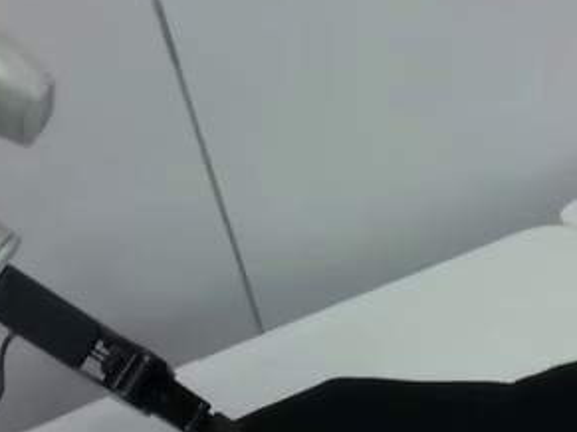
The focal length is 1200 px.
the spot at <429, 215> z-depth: 86 centimeters
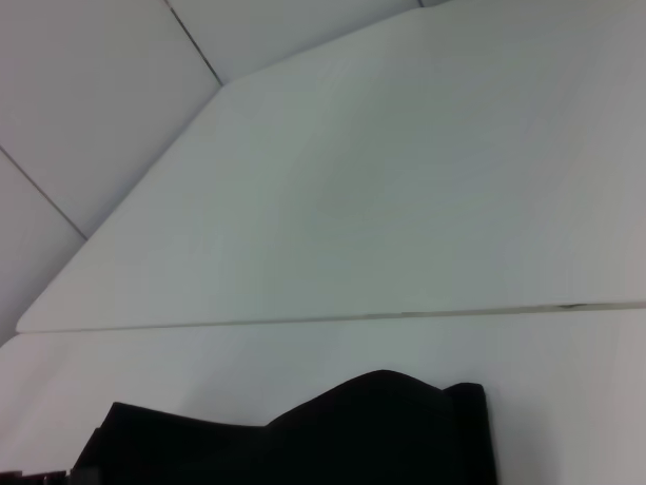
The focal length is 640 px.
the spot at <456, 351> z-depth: 39 centimeters
